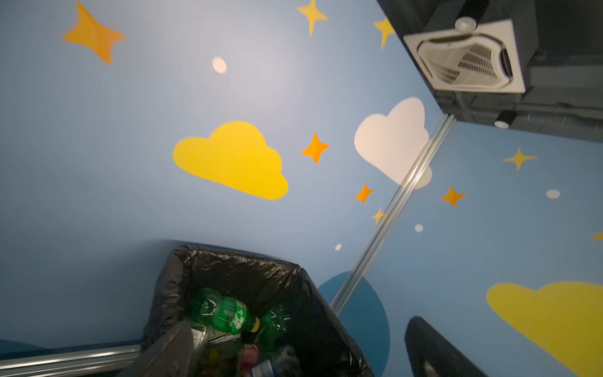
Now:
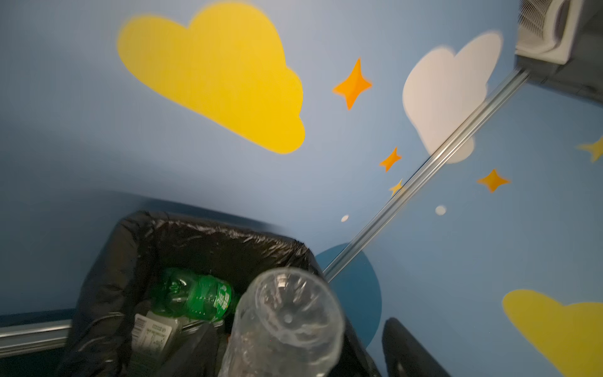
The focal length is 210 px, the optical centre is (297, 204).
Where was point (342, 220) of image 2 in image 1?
[336, 248]
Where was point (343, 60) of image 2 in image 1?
[304, 135]
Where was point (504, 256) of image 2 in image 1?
[477, 258]
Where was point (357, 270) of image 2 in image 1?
[361, 297]
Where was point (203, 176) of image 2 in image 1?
[220, 220]
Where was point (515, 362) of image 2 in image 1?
[512, 357]
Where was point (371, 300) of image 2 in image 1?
[378, 323]
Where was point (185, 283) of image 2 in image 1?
[210, 300]
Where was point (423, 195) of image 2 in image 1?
[403, 218]
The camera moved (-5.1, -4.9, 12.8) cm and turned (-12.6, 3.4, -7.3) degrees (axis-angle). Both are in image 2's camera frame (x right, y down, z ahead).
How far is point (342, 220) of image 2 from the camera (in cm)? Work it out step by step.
Match in image 1: (336, 248)
Lens distortion: small
Without the rotation = (336, 248) rotated by (12.6, -3.4, 7.3) degrees = (320, 205)
Disparity in x = 320 - 342 = -22 px
Pixels from centre = 320 - 297 = 23 px
Depth = (focal length * move right - pixels from centre * move ahead) / disparity = (210 * (-5.1) - 23 * 12.8) / (-22) = (-1071 - 294.4) / (-22) = -1365.4 / (-22) = 62.1 cm
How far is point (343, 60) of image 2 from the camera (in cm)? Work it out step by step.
Match in image 1: (304, 135)
Lens distortion: small, but non-square pixels can throw off triangulation
Depth by eye ~ 28.9 cm
